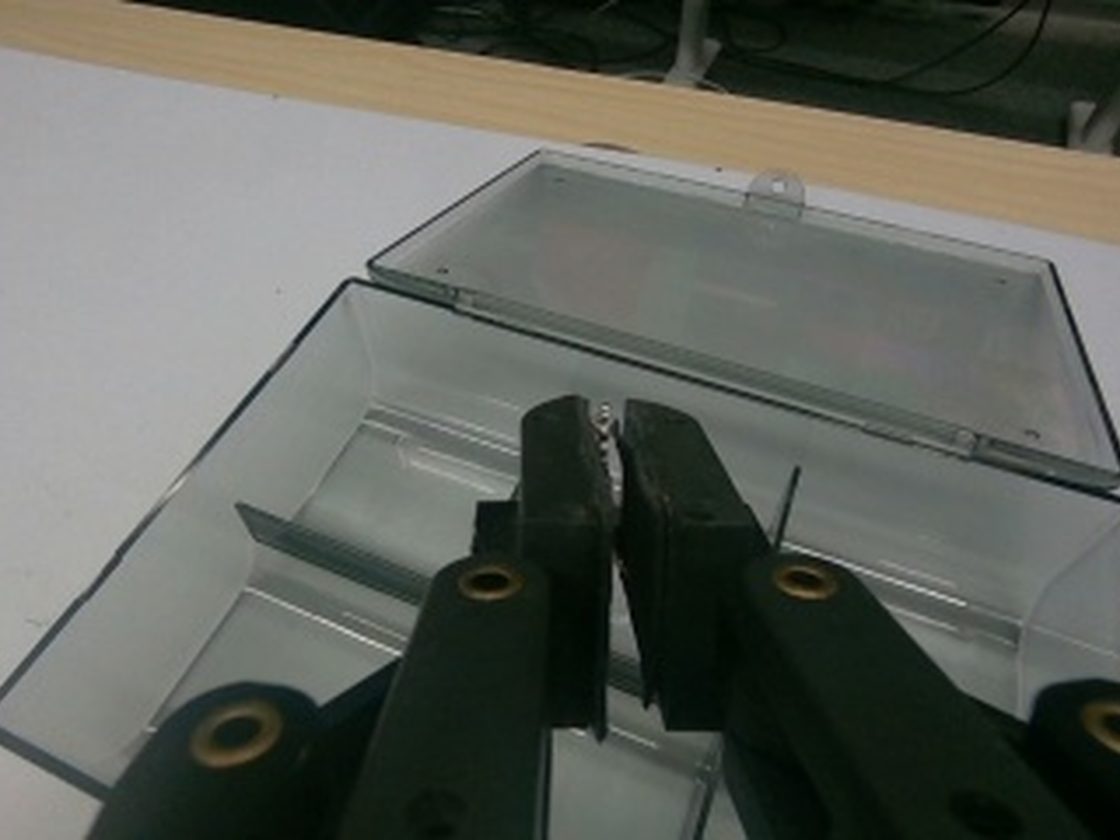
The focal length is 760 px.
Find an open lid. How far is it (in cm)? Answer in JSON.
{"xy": [775, 299], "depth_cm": 24.9}
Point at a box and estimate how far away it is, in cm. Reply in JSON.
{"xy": [323, 456], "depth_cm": 21.1}
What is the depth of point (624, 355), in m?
0.180
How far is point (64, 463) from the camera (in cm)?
22.2
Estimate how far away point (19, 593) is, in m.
0.196
